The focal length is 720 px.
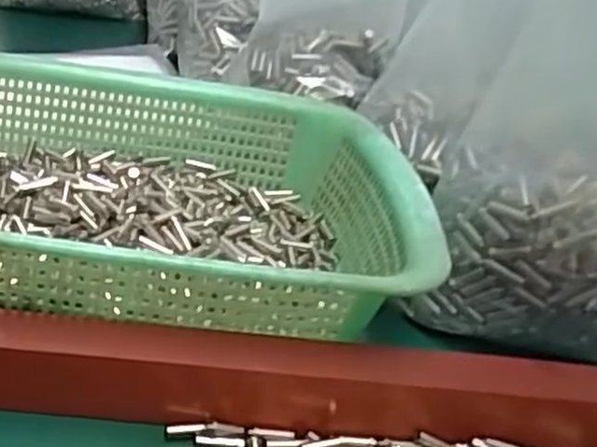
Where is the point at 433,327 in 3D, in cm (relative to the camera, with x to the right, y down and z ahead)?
(7.0, 5.9, 43.3)

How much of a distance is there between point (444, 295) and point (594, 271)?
70mm

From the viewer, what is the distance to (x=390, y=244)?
1.317 feet

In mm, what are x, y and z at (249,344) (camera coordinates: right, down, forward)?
(-23, 55, 325)

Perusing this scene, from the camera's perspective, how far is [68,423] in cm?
30.6

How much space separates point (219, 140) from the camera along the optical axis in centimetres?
50.0

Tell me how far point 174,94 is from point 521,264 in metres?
0.234

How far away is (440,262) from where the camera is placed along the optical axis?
1.149ft

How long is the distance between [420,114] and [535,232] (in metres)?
0.138

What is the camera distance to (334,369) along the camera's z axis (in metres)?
0.326

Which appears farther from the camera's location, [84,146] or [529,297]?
[84,146]

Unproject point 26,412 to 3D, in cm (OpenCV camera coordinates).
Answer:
(-12.1, 8.5, 30.0)

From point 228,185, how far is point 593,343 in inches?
8.88

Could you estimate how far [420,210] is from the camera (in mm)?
393

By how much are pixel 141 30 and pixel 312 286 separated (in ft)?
2.031

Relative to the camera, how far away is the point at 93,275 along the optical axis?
314mm

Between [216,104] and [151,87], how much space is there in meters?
0.045

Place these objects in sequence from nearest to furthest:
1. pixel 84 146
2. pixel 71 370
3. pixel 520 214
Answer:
pixel 71 370 < pixel 520 214 < pixel 84 146

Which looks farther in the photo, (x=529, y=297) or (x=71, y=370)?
(x=529, y=297)

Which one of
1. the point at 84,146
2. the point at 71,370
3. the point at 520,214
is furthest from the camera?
the point at 84,146

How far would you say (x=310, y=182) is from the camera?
0.504m

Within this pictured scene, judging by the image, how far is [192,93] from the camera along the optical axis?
486mm
